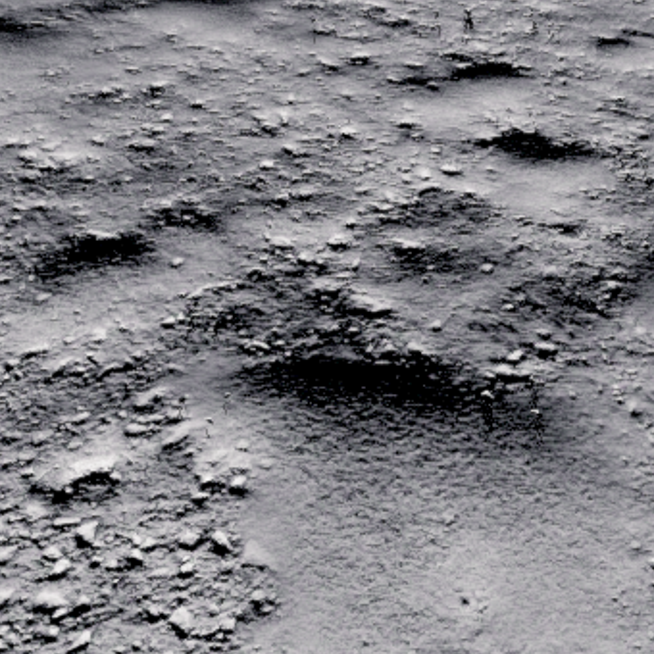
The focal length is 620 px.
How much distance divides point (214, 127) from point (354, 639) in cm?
274

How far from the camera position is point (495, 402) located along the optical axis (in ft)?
6.96

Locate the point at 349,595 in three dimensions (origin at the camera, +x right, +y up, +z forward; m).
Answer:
(0.08, -0.72, 1.72)

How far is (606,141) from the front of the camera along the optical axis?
3.36 meters

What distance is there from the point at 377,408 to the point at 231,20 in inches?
142

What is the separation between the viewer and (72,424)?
2.17 m

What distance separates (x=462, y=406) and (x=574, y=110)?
2.50 m

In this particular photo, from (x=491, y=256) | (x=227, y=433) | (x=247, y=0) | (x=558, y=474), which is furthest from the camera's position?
(x=247, y=0)

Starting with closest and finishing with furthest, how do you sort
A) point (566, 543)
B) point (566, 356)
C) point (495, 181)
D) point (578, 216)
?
1. point (566, 543)
2. point (566, 356)
3. point (578, 216)
4. point (495, 181)

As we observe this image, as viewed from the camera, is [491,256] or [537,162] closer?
[491,256]

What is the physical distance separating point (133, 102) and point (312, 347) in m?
2.17

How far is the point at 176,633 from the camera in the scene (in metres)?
1.70

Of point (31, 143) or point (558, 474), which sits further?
point (31, 143)

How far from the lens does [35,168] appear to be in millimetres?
3247

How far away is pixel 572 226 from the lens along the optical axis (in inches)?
110

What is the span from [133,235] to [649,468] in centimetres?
228

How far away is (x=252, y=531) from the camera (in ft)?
6.13

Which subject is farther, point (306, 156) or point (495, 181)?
point (306, 156)

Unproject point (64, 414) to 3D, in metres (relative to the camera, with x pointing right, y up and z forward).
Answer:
(-0.82, -0.27, 2.20)

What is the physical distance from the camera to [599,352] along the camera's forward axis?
226cm

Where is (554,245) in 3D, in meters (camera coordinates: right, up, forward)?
(1.07, 0.38, 2.71)

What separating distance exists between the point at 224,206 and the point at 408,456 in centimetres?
158

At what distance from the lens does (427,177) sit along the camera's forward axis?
3.12m
